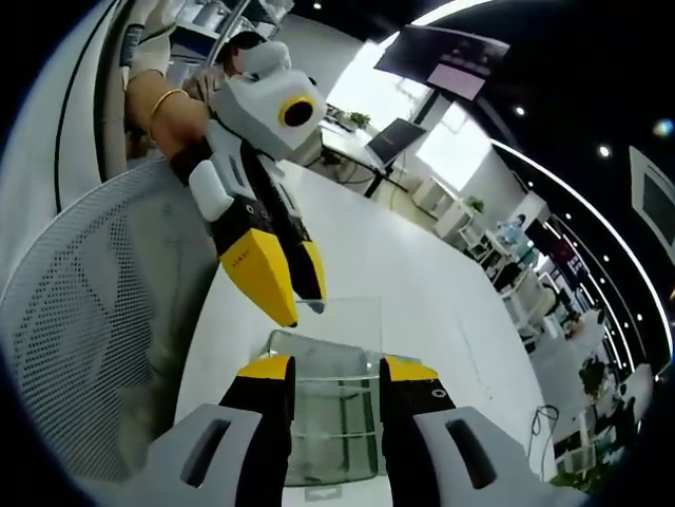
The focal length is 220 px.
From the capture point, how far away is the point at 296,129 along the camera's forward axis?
0.143 metres

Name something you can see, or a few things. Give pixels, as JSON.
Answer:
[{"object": "clear divider", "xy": [348, 329]}]

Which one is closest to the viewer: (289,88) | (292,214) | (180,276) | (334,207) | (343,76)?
(289,88)

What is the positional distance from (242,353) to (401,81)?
5081 millimetres

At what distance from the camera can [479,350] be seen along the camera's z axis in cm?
47.3

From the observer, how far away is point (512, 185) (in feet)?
14.685

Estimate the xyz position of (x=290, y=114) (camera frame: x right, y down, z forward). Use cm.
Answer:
(-3.3, -9.8, 12.8)

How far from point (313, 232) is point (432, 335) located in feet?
1.090

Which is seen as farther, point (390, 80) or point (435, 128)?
point (435, 128)

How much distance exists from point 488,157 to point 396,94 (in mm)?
2790

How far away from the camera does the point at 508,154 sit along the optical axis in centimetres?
389.5

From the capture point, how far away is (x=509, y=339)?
648 mm

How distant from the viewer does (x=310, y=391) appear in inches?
8.85

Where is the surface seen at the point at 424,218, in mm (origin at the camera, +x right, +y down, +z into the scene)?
(1714, -795, 4175)

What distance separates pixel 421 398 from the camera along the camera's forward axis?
6.6 centimetres

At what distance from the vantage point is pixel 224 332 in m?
0.223

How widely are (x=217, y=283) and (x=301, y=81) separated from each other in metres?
0.250

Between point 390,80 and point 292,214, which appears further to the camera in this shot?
point 390,80
